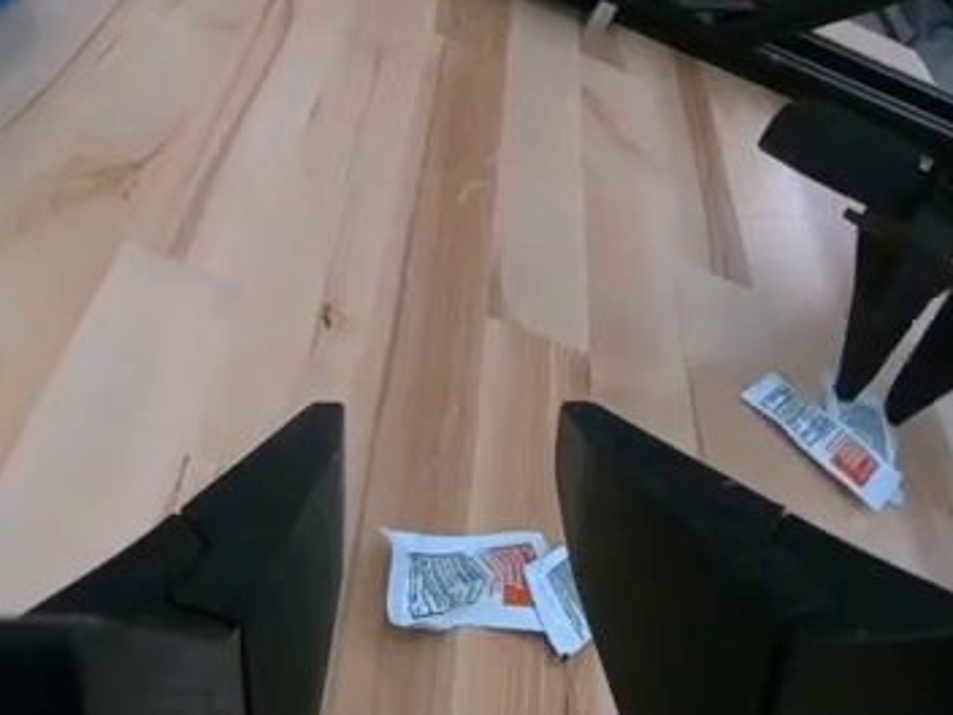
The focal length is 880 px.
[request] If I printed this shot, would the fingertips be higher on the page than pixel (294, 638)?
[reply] yes
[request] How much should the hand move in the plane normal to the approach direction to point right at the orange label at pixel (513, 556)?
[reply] 3.1 centimeters to the right / 10.9 centimeters down
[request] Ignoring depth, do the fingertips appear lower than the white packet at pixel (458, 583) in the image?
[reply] no
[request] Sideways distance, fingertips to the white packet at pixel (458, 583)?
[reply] 1.3 centimeters to the right
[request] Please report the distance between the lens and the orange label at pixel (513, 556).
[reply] 26.5 centimeters
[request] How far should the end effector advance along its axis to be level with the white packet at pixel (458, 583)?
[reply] 11.2 centimeters
